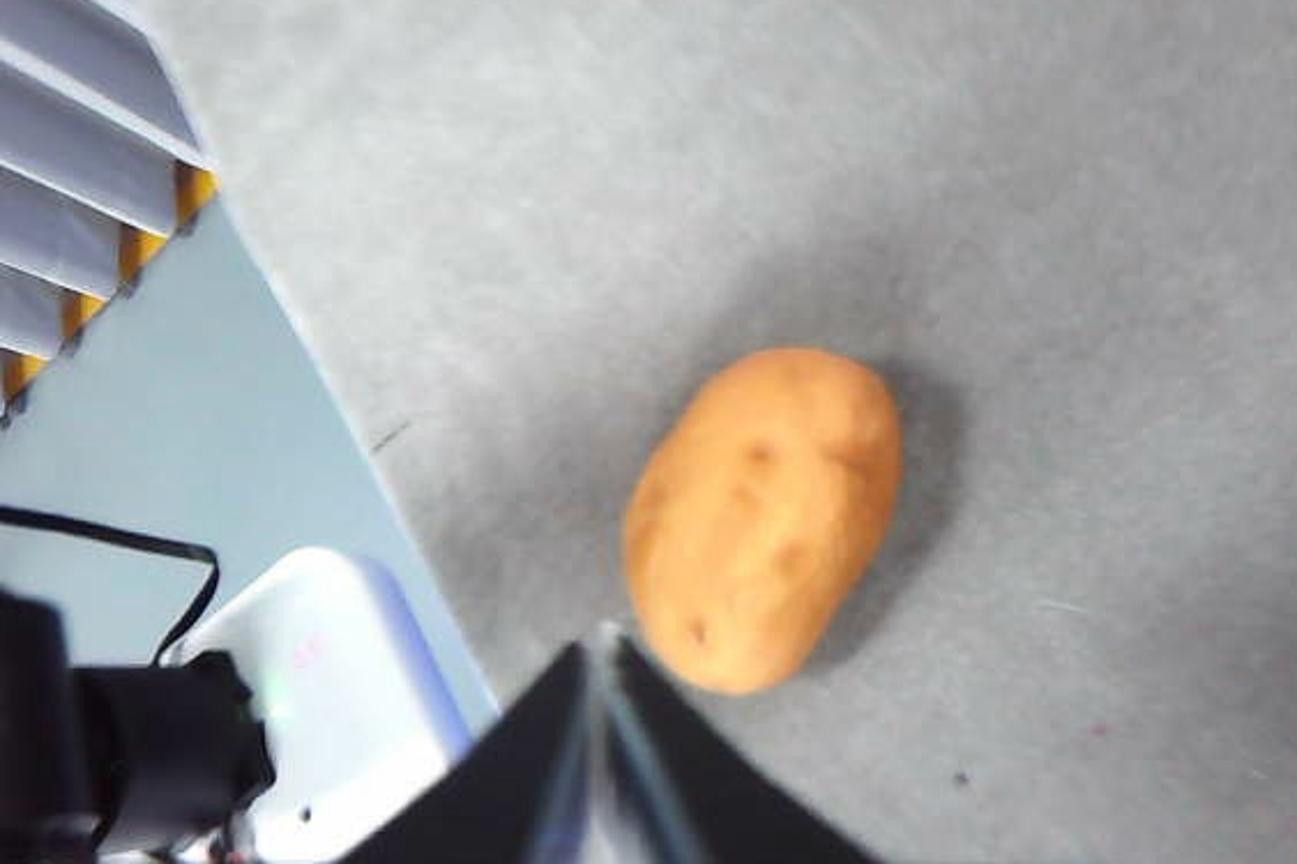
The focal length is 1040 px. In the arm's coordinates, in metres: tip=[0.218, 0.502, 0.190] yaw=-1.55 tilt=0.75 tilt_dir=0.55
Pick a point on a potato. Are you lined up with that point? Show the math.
Potato: at (765, 498)
Going straight down, the gripper lands at: (863, 703)
Error right in the image ≈ -0.008 m
Error up in the image ≈ 0.044 m
Image right, in the arm's axes = (cos(yaw), sin(yaw)) = (cos(-1.55), sin(-1.55)) = (0.021, -1.000)
Image up, in the arm's axes = (-sin(yaw), cos(yaw)) = (1.000, 0.021)
Move = error right * image right + error up * image up = -0.008 * (0.021, -1.000) + 0.044 * (1.000, 0.021) = (0.044, 0.009) m
Goal = tip + move = (0.218, 0.502) + (0.044, 0.009) = (0.262, 0.511) m
Distance to move = sqrt(0.044^2 + 0.009^2) = 0.045 m
Lined up (within 0.02 m)? 0.045 >= 0.02, so no
